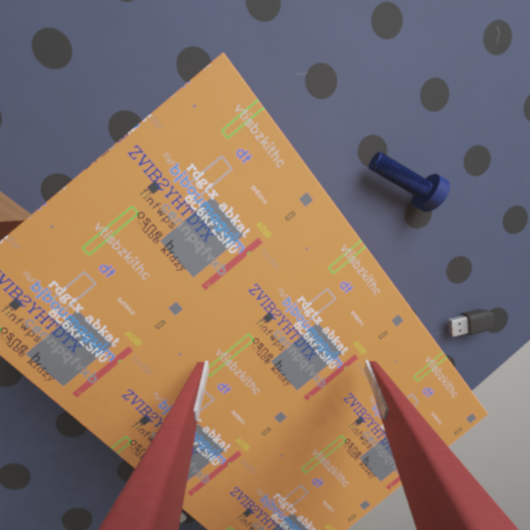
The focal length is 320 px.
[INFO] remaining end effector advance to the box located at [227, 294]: 1.2 cm
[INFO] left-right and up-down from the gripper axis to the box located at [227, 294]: left: 2.5 cm / up: 2.8 cm
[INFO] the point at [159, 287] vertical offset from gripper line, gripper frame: up: 3.3 cm
